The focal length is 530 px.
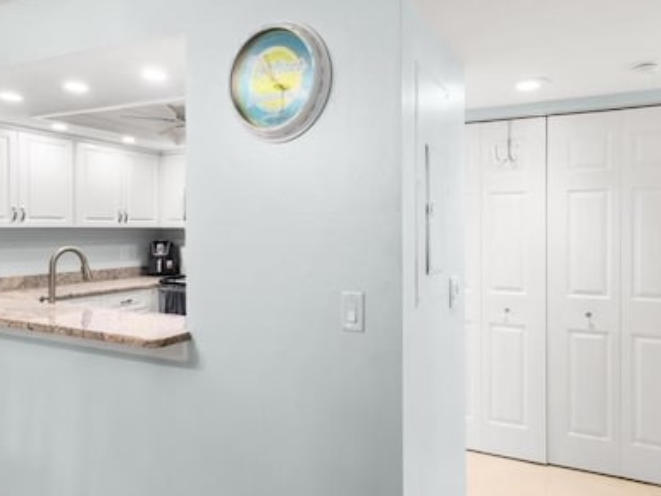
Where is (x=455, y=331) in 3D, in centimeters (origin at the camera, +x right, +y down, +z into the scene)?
(53, 35, 220)

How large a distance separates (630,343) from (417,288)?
1.87m

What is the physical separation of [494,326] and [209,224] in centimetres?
207

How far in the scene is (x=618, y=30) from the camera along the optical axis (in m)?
1.88

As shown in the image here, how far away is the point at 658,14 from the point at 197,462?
223 cm

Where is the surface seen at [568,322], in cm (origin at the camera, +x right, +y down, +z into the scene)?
(141, 44, 304)

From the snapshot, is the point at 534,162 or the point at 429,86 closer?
the point at 429,86

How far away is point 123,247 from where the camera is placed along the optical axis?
523cm

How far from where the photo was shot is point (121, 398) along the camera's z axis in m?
2.13

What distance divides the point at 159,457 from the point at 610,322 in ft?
7.95

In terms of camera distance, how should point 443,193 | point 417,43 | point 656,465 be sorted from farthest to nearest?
point 656,465 > point 443,193 > point 417,43

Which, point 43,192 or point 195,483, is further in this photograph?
point 43,192

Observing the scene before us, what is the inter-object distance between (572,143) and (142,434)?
2.65 m

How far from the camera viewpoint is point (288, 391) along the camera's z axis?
1740 mm

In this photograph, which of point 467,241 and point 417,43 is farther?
point 467,241

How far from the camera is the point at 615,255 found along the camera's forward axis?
2914 millimetres

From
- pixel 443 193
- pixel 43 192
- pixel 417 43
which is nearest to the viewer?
pixel 417 43

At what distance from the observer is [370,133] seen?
5.22 feet

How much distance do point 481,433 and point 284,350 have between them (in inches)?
83.0

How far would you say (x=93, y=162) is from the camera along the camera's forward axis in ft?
14.9

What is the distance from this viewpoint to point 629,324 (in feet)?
9.44

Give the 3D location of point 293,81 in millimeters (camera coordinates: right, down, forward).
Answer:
(-113, -529, 1715)

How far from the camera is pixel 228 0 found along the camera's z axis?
1.87 meters
